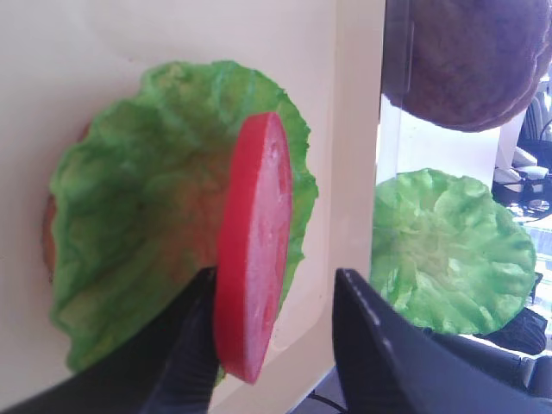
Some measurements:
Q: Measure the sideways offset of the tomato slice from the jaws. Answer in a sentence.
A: Compared with the fingertips, the tomato slice sits off to the side by 7 mm to the left.
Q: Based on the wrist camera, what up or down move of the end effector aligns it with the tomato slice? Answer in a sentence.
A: In the eye-in-hand camera, the up/down gap between the gripper's aim and the tomato slice is 17 mm up.
